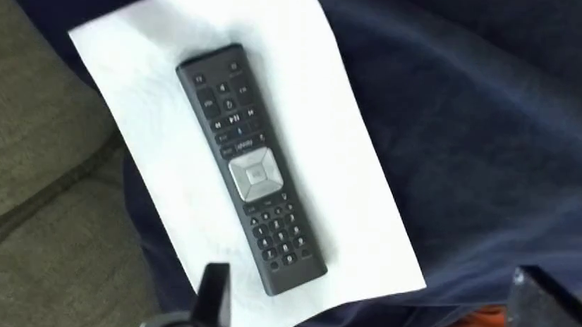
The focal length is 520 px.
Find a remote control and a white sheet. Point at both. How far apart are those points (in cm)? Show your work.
Remote control: at (256, 173), depth ≈ 38.6 cm
White sheet: at (337, 184), depth ≈ 39.7 cm
Offset in the image plane ≈ 6.2 cm
Depth offset = 39.7 - 38.6 = 1.1 cm
Straight-line distance = √(offset in the image plane² + depth offset²) = √(6.2² + 1.1²) = 6.3 cm
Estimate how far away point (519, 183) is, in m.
0.389
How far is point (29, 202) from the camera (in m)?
0.449
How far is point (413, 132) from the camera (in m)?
0.378
